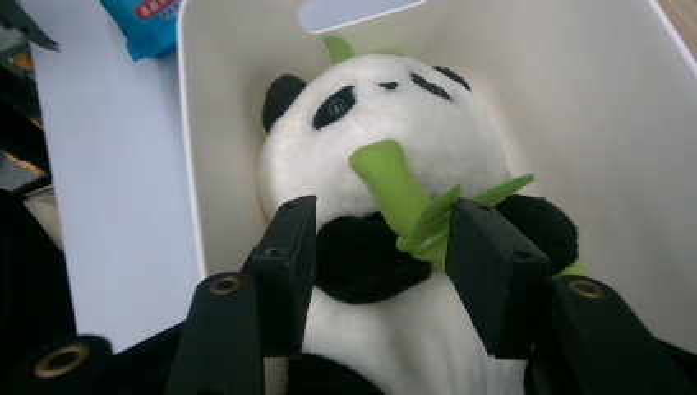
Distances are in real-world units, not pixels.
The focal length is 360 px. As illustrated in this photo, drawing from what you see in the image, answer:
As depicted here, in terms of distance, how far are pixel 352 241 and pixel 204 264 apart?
57 millimetres

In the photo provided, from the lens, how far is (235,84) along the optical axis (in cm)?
19.5

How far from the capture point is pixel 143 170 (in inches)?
12.12

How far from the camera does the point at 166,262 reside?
11.18 inches

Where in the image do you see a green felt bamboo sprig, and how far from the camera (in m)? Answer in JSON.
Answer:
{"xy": [401, 193], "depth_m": 0.113}

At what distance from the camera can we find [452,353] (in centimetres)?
13.7

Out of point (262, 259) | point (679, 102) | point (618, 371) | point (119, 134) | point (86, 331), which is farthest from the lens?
point (119, 134)

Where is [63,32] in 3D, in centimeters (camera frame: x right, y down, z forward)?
(-28.9, -16.7, 35.9)

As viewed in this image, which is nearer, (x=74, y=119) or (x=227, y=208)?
(x=227, y=208)

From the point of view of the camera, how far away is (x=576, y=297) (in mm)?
64

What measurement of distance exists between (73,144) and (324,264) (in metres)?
0.307

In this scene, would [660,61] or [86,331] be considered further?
[86,331]

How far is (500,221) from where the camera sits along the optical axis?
8.6 cm

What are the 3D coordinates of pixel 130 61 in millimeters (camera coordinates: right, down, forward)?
(-208, -130, 340)

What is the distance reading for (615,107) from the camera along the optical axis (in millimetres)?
164

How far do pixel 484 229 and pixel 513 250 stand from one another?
0.010m

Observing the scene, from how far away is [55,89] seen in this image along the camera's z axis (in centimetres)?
34.2

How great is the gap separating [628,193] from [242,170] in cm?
18.8
